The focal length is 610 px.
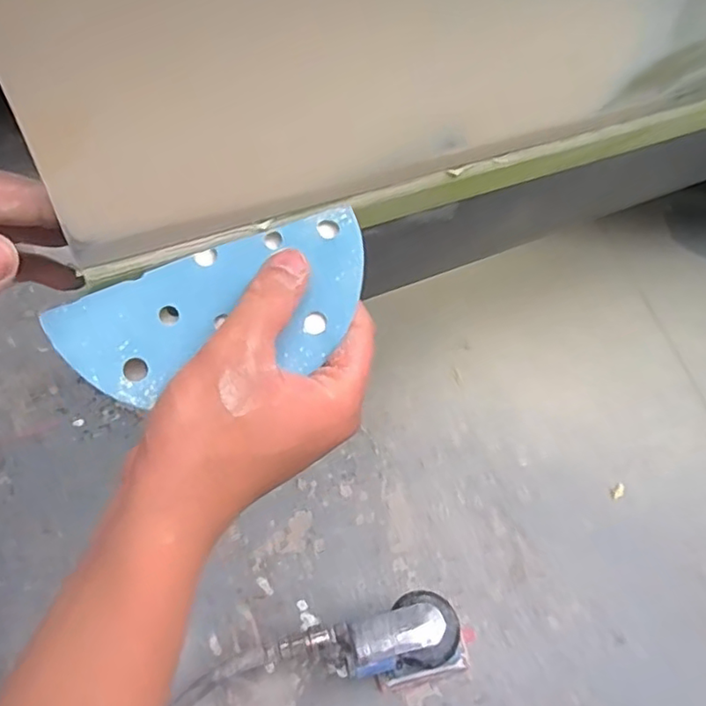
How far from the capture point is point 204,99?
0.25 metres

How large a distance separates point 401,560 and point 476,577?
8.4 cm

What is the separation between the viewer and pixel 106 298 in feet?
0.88

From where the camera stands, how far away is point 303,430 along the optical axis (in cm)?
25.9

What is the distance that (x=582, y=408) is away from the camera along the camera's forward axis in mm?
805

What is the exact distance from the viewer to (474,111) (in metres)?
0.30

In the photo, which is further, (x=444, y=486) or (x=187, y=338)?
(x=444, y=486)

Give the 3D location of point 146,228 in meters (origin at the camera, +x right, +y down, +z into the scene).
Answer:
(-0.087, -0.053, 0.260)

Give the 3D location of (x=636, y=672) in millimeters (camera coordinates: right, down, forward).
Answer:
(292, 331, 635)

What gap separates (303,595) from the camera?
67.2 cm

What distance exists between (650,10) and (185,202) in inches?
9.80

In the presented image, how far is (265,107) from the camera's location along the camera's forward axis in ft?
0.85

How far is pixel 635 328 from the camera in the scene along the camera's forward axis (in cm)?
86.0

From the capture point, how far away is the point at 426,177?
0.32 m

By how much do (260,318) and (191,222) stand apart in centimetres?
5.4

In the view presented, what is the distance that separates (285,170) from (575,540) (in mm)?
597

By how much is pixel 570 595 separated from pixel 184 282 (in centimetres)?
58.6

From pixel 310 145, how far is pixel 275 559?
528 millimetres

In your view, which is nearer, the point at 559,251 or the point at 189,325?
the point at 189,325

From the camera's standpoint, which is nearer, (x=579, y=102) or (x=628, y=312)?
(x=579, y=102)

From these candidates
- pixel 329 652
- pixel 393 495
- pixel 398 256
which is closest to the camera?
pixel 398 256

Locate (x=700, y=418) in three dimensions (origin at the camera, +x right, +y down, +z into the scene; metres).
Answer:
(0.452, 0.085, 0.799)

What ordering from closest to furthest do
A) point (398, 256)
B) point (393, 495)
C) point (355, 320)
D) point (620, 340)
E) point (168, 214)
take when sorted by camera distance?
point (168, 214) → point (355, 320) → point (398, 256) → point (393, 495) → point (620, 340)
